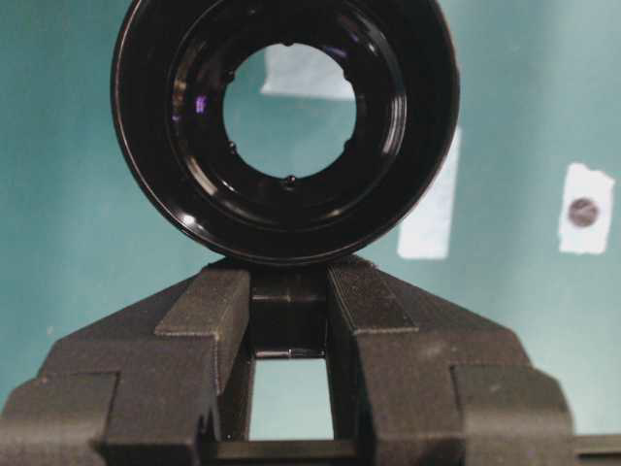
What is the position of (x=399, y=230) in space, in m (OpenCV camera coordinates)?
(0.036, -0.001, 0.228)

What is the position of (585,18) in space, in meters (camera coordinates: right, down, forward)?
(0.099, -0.076, 0.214)

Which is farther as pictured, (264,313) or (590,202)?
(590,202)

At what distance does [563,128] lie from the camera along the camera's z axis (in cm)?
22.0

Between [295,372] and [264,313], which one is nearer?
[264,313]

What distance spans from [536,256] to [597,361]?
0.158 feet

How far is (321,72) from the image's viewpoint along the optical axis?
8.61 inches

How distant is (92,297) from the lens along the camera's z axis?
0.235 metres

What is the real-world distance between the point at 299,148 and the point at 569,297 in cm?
11.5

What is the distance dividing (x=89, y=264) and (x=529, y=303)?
0.548ft

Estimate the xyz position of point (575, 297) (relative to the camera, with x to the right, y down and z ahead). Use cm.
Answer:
(10.2, 2.4, 23.0)

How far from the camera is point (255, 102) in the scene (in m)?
0.221

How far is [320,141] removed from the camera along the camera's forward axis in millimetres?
222

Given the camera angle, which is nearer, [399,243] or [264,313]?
[264,313]

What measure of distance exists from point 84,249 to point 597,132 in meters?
0.194

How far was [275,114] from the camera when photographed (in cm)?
22.2

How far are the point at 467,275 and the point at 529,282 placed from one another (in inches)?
0.92

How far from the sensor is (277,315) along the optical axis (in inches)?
5.14

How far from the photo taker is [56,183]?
22.9 cm

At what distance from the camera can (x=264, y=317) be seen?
0.131m
